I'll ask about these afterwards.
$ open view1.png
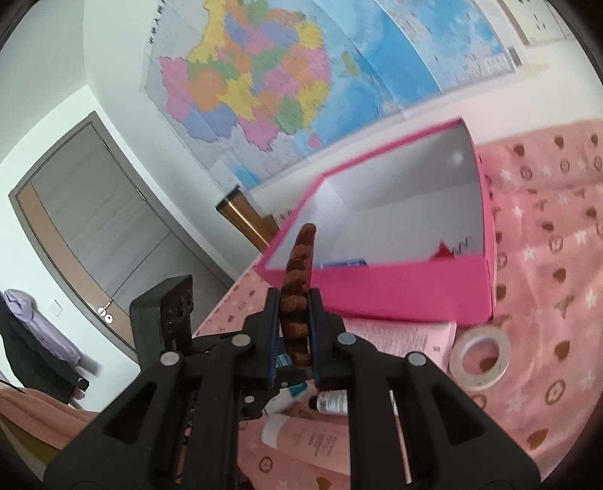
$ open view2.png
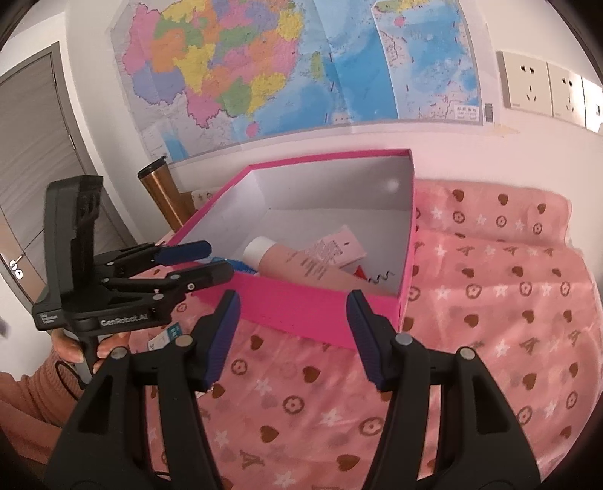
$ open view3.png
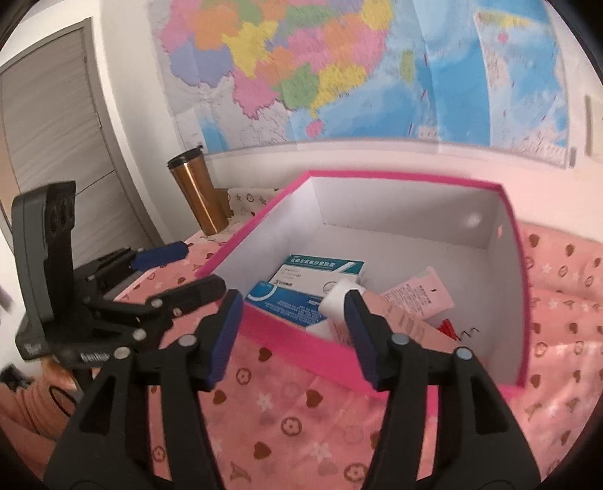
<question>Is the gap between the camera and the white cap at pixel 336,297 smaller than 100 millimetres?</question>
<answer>no</answer>
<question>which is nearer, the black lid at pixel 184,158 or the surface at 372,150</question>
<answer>the surface at 372,150</answer>
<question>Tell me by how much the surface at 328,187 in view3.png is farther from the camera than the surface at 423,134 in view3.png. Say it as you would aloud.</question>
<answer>one hundred three millimetres</answer>
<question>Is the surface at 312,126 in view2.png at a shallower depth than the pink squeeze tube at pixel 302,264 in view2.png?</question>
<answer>no</answer>
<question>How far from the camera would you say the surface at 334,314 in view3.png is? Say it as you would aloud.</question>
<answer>one hundred sixty-seven millimetres</answer>
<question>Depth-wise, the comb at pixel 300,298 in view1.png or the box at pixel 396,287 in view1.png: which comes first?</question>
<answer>the comb</answer>
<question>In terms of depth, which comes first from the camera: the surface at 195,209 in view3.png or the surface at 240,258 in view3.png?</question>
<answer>the surface at 240,258 in view3.png</answer>
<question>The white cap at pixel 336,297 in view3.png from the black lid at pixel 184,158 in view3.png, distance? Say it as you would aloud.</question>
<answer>four hundred nine millimetres</answer>
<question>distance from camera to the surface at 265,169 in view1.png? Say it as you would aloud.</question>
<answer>six hundred eleven millimetres</answer>
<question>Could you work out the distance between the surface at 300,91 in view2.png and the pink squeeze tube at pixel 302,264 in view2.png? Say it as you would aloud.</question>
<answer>two hundred eighty millimetres</answer>
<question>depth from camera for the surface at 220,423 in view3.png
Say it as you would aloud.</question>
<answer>one hundred seventy-four millimetres</answer>
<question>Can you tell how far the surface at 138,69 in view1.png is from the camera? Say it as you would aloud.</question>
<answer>five hundred sixty-six millimetres</answer>
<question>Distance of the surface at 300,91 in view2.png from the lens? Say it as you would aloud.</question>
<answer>three hundred twenty-four millimetres</answer>
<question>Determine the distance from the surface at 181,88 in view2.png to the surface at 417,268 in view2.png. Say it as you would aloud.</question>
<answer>five hundred ninety-six millimetres</answer>
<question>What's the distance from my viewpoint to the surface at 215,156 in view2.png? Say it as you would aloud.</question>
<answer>five hundred eighteen millimetres</answer>
